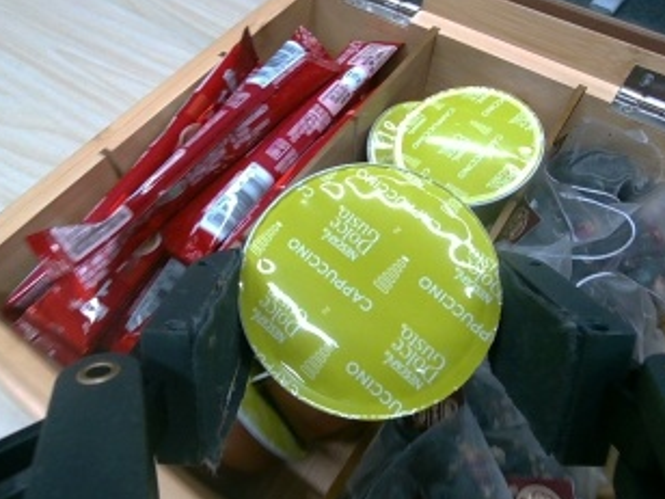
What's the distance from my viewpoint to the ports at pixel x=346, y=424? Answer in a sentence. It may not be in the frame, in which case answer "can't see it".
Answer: can't see it
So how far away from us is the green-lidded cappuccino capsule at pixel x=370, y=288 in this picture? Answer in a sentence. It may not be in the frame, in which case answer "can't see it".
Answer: In this image, the depth of the green-lidded cappuccino capsule at pixel x=370, y=288 is roughly 8.8 cm.
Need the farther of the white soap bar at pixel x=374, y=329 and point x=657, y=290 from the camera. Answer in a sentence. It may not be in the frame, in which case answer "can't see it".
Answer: can't see it
